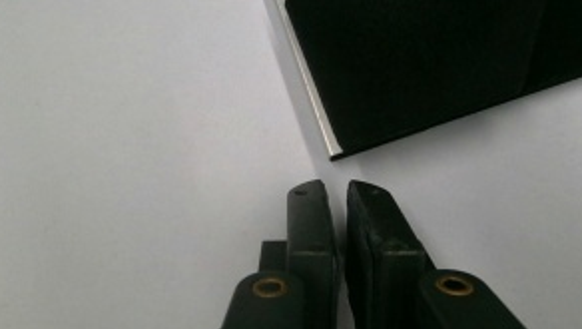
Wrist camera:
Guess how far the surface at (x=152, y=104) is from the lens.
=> 11.5 cm
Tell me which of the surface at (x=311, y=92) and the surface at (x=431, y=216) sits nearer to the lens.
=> The surface at (x=431, y=216)
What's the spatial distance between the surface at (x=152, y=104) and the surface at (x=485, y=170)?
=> 9.1 cm
